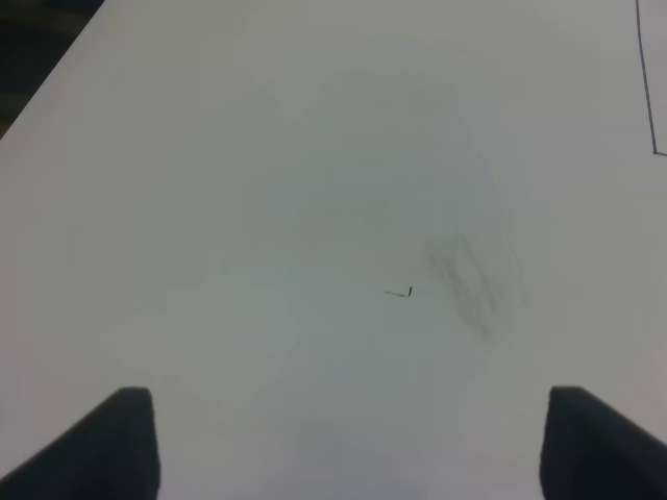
1. Distance from camera: which is greater, pixel (x=139, y=102) or pixel (x=492, y=342)?
(a) pixel (x=492, y=342)
(b) pixel (x=139, y=102)
b
2. Depth to pixel (x=252, y=184), please.
(a) 23.6 cm
(b) 46.8 cm
(c) 11.9 cm
b
3. Depth reading at pixel (x=480, y=283)?
(a) 43.6 cm
(b) 21.7 cm
a
4. quick q: pixel (x=58, y=299) farther from cam than pixel (x=412, y=113)?
(a) No
(b) Yes
a
5. Along the viewing direction, how far away is pixel (x=68, y=64)?
(a) 36.8 cm
(b) 73.3 cm
(c) 51.9 cm
c
